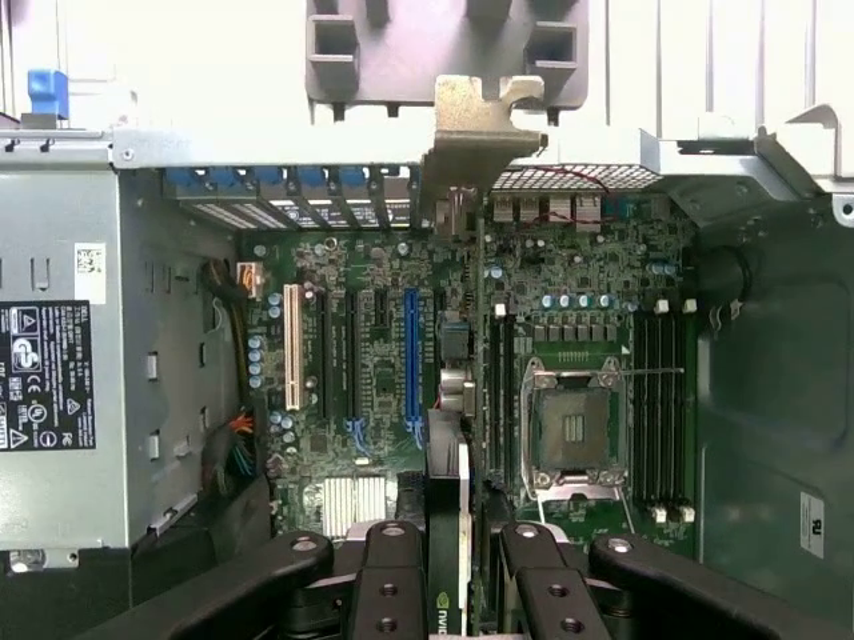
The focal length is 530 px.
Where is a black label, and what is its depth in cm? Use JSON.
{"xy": [67, 360], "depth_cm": 22.2}
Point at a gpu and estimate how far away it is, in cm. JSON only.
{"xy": [449, 467], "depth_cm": 13.3}
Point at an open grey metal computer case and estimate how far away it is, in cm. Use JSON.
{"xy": [774, 439], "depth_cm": 29.7}
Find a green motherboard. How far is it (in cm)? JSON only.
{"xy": [586, 279], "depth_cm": 37.3}
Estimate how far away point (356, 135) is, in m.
0.219
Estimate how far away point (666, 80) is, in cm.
39.4
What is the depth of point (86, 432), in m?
0.223
